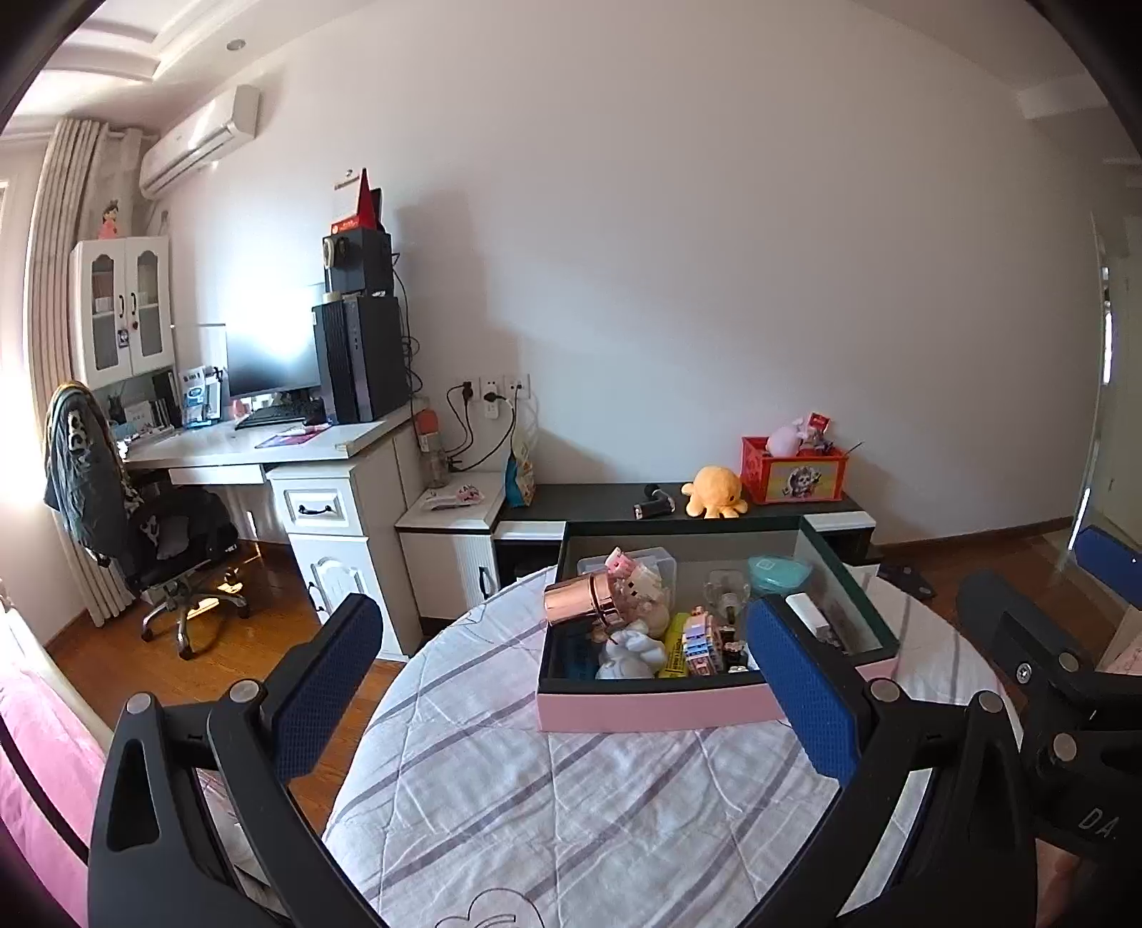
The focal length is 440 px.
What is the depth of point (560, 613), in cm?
31.9
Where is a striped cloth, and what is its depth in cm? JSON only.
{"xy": [465, 816], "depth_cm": 21.0}
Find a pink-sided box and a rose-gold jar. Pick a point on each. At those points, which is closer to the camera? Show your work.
Pink-sided box: at (572, 700), depth ≈ 27.0 cm
Rose-gold jar: at (584, 597), depth ≈ 31.6 cm
Comparison: 27.0 < 31.6
Closer to the camera: pink-sided box
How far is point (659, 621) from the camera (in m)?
0.35
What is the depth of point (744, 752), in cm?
24.6
